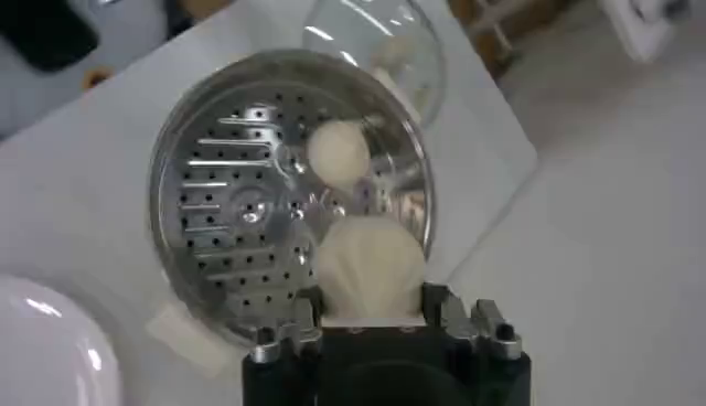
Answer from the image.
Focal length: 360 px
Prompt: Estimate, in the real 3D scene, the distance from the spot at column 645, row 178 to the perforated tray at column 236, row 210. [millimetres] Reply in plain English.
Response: A string stretched from the spot at column 645, row 178 to the perforated tray at column 236, row 210 would measure 626 mm.

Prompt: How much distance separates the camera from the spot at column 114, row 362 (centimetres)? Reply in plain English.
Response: The distance from the camera to the spot at column 114, row 362 is 43.6 cm.

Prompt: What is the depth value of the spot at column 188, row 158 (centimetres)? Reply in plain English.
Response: From the viewpoint of this photo, the spot at column 188, row 158 is 37.2 cm away.

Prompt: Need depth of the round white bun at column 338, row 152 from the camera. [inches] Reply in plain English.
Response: The depth of the round white bun at column 338, row 152 is 14.4 in.

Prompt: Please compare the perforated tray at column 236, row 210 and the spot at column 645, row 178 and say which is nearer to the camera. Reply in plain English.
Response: Looking at the perforated tray at column 236, row 210 and the spot at column 645, row 178, what sits nearer the lens is the perforated tray at column 236, row 210.

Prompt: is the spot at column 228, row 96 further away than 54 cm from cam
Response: No

